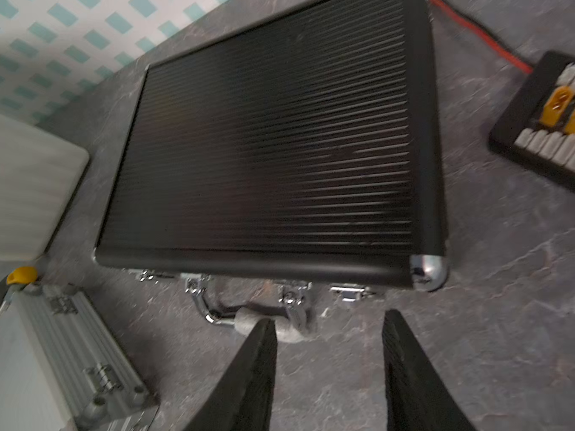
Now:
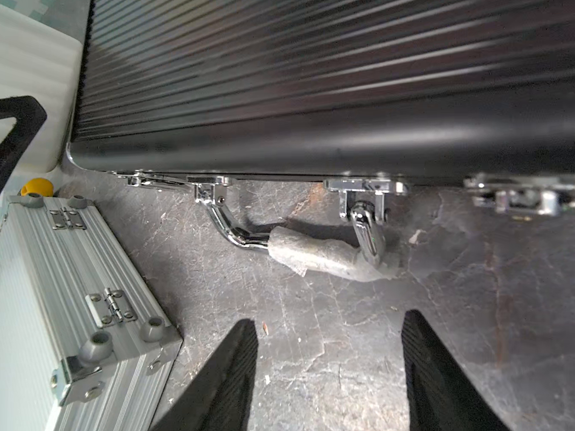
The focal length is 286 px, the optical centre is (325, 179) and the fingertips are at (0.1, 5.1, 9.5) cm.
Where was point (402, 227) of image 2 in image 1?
[318, 306]
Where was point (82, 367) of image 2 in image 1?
[83, 425]
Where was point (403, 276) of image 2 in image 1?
[318, 338]
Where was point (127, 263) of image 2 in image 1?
[112, 342]
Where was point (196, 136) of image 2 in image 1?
[197, 255]
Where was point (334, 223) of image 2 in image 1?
[278, 305]
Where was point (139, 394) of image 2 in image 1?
out of view
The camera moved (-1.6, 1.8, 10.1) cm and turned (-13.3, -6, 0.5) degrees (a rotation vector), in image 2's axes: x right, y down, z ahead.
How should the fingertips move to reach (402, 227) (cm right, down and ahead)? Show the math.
Same point in image 1: (318, 306)
Lens distortion: small
With the camera's turn undone = (318, 306) rotated by (13.3, 6, -0.5) degrees = (348, 233)
Disparity in x = 348 - 402 = -54 px
Pixels from centre = 348 - 325 = 23 px
Depth = (focal length * move right - pixels from centre * move ahead) / disparity = (286 * (-1.6) - 23 * 10.1) / (-54) = (-457.6 - 232.3) / (-54) = -689.9 / (-54) = 12.8 cm
Right of the camera ~ 3.5 cm
Down from the camera ~ 2.0 cm
From the fingertips = (right, down, depth) - fingertips = (3.5, 2.0, 12.8) - (0.1, 5.1, 9.5) = (3.4, -3.1, 3.3) cm
Would the fingertips close on that exact spot? no
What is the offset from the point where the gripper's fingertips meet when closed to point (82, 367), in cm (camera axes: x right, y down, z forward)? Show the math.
Same point in image 1: (83, 425)
Lens distortion: small
With the camera's turn undone = (83, 425) rotated by (13.3, 6, -0.5) degrees = (160, 317)
Disparity in x = 160 - 82 = 78 px
Pixels from centre = 160 - 325 = -165 px
Depth = (focal length * move right - pixels from centre * move ahead) / disparity = (286 * (-1.6) - (-165) * 10.1) / 78 = (-457.6 - (-1666.5)) / 78 = 1208.9 / 78 = 15.5 cm
Right of the camera ~ -13.2 cm
Down from the camera ~ 9.5 cm
From the fingertips = (right, down, depth) - fingertips = (-13.2, 9.5, 15.5) - (0.1, 5.1, 9.5) = (-13.3, 4.4, 6.0) cm
Would the fingertips close on that exact spot? no
